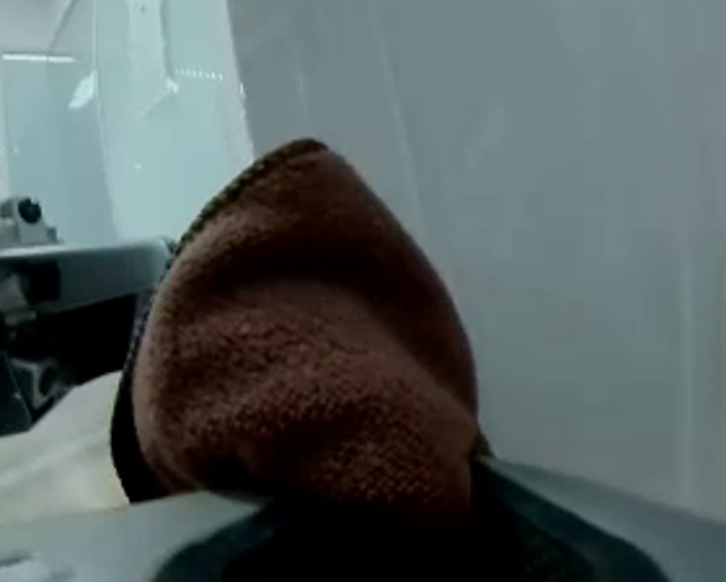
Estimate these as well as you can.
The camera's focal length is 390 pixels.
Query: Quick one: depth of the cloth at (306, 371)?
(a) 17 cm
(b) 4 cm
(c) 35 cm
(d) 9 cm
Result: (d)
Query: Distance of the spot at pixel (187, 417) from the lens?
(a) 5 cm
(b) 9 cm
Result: (b)
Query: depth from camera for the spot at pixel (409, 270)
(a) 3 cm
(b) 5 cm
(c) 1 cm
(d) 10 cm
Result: (d)
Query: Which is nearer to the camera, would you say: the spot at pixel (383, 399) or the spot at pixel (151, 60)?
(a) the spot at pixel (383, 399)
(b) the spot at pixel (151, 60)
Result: (a)
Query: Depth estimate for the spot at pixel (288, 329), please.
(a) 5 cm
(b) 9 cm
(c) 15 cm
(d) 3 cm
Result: (b)
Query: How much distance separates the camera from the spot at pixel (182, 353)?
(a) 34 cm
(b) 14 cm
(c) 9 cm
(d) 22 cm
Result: (c)
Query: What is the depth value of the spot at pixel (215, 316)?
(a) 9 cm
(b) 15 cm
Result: (a)
